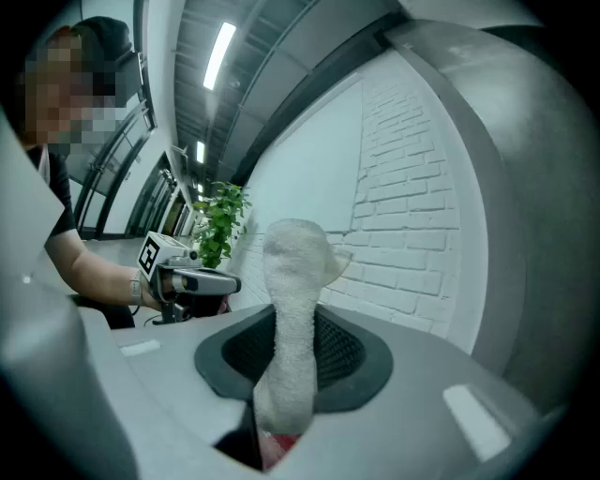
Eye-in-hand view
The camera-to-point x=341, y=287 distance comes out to 52.3 centimetres.
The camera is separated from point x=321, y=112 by 125.5 centimetres.
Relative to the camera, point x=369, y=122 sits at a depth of 65.8 centimetres.
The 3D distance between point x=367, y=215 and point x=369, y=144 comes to 41.3 centimetres.
